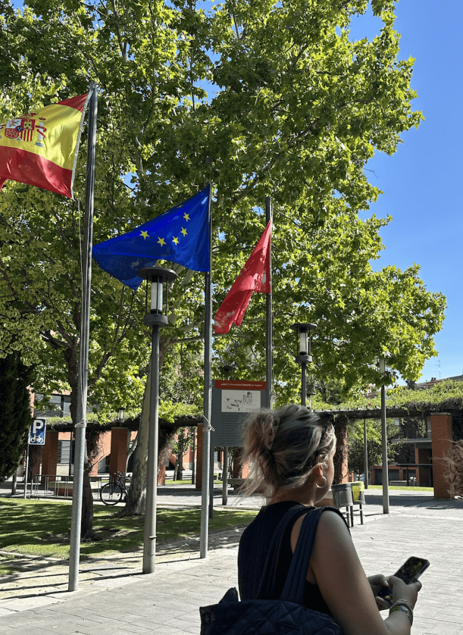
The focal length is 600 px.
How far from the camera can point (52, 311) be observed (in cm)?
1255

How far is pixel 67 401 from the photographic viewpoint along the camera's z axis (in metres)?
56.5

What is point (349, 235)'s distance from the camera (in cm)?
1653

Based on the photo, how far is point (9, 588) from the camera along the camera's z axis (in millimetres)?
7648

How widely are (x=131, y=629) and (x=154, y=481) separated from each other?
3.03 metres

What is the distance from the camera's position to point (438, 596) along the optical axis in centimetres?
711

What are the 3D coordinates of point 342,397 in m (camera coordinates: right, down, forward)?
(3.18, 2.30, 17.22)

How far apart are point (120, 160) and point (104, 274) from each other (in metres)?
2.45

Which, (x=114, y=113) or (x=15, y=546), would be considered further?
(x=114, y=113)

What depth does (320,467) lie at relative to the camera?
2014mm

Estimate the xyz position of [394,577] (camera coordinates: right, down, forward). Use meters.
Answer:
(0.54, 0.86, 2.00)

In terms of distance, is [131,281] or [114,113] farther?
[114,113]

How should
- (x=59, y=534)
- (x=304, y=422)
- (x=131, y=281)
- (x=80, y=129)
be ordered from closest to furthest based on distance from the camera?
(x=304, y=422) → (x=80, y=129) → (x=131, y=281) → (x=59, y=534)

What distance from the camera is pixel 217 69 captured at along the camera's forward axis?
520 inches

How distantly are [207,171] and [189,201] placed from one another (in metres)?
2.31

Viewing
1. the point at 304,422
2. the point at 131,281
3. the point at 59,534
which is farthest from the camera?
the point at 59,534

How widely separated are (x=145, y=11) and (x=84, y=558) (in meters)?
11.1

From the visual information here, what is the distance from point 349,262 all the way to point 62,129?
32.6 feet

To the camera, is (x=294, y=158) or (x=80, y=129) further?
(x=294, y=158)

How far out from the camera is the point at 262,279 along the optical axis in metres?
11.6

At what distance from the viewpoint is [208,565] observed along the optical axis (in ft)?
30.1

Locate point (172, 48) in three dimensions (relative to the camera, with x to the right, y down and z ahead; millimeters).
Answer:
(-1349, -6137, 13742)

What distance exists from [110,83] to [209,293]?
22.1 ft
